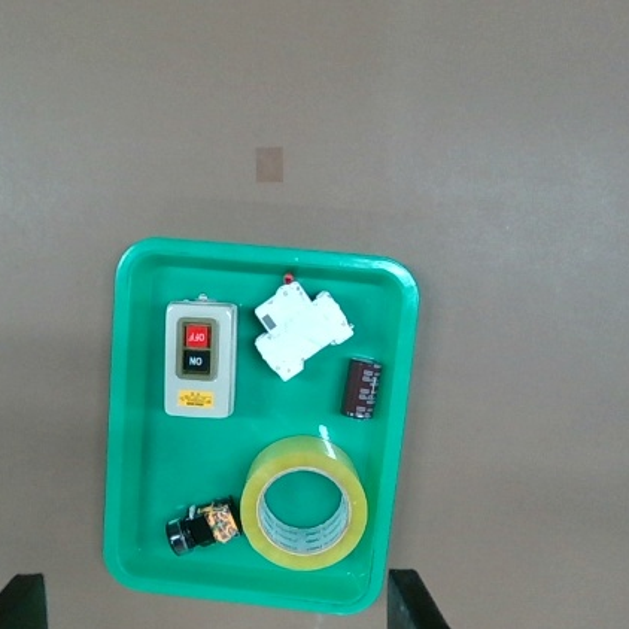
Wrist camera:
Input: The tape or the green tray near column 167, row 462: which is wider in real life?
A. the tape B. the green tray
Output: B. the green tray
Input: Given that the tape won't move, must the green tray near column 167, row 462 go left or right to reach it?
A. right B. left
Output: A. right
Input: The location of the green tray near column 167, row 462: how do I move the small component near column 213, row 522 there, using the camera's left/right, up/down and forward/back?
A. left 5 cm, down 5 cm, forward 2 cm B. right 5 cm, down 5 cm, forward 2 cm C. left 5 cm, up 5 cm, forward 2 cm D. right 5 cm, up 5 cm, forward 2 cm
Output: C. left 5 cm, up 5 cm, forward 2 cm
